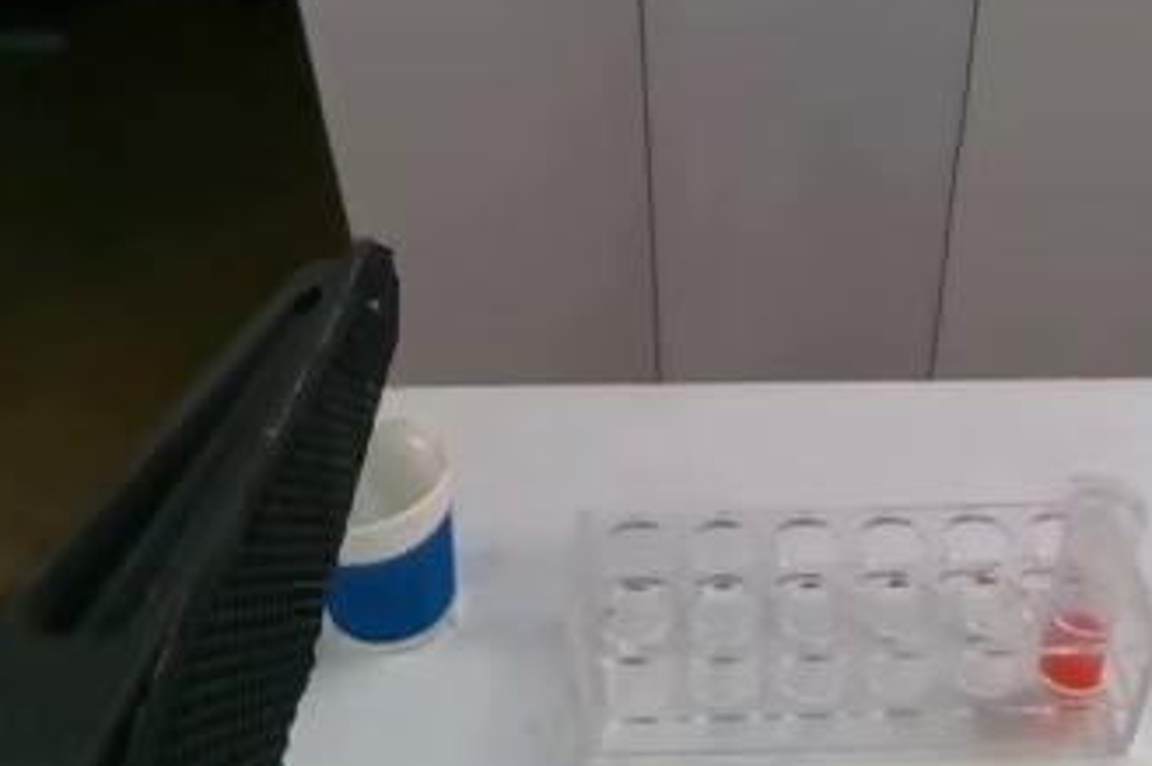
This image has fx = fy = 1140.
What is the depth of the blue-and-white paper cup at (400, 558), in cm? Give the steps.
Real size: about 10.1 cm
Edge pixels: (376, 645), (436, 437)
Size in the image = sqrt((436 - 376)^2 + (645 - 437)^2) = 216 px
Distance = focal length * real size / size in the image = 1140 * 10.1 / 216 = 53.3 cm
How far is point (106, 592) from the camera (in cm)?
7.7
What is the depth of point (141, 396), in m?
1.873
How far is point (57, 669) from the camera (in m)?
0.070
